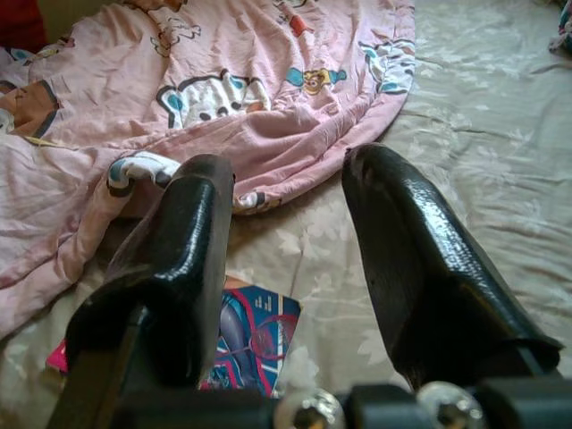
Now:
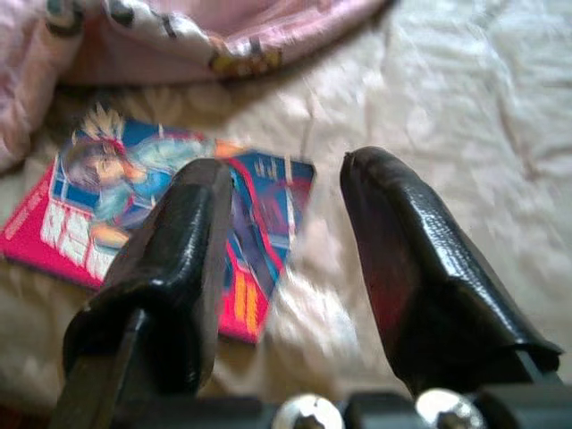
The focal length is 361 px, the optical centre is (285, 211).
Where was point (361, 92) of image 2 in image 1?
[344, 227]
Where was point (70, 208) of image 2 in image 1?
hidden
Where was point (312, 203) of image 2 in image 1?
[297, 332]
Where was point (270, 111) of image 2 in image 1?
[269, 246]
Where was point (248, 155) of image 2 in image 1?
[249, 287]
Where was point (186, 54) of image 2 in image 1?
hidden
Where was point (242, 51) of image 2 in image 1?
[250, 202]
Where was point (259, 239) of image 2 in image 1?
[254, 364]
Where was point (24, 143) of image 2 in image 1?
[79, 271]
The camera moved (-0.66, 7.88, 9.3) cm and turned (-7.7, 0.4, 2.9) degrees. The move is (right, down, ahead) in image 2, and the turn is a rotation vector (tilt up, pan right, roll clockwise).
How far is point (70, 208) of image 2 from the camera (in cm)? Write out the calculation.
In image 1: hidden, so can't triangulate
Depth ≈ 26.9 cm
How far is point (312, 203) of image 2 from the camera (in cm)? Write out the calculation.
In image 1: (297, 332)
Lens distortion: small
Without the rotation = (297, 332) rotated by (7.7, -0.4, -2.9) degrees = (299, 279)
Shift in y = 279 - 203 = 76 px
Pixels from centre = 279 - 211 = 68 px
Depth = (focal length · move down - pixels from centre · move ahead) / shift = (361 · 7.88 - 68 · 9.3) / 76 = (2844.68 - 632.4) / 76 = 2212.28 / 76 = 29.1 cm
